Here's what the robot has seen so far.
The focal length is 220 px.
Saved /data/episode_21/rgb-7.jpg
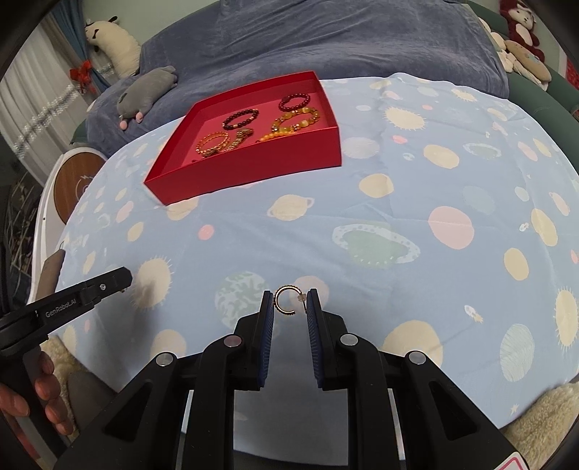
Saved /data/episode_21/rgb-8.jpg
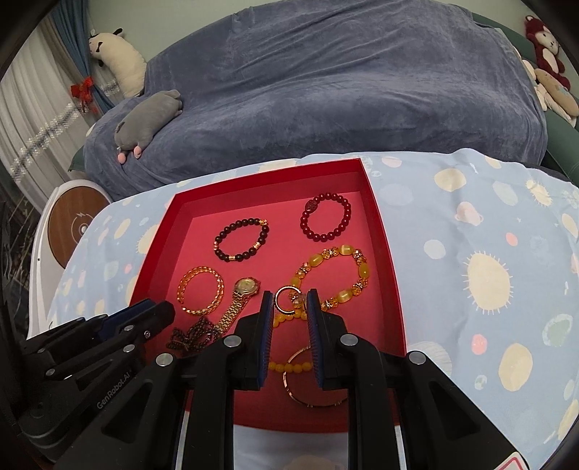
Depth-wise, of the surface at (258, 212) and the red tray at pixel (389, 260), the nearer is the red tray at pixel (389, 260).
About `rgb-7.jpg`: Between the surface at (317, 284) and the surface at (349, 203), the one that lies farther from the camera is the surface at (349, 203).
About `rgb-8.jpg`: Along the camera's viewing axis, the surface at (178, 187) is 38.8cm out.
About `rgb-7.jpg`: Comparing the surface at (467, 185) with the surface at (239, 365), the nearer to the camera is the surface at (239, 365).
